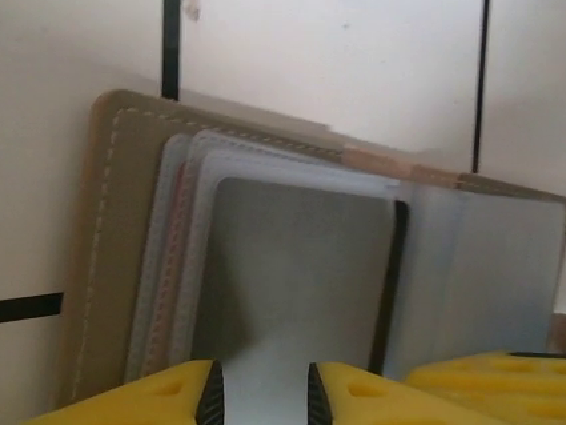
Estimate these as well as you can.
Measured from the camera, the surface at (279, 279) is 0.107 m away.
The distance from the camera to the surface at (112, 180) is 0.089 m.
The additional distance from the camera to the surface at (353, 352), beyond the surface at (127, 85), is 0.028 m.
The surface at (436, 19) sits 0.142 m from the camera.
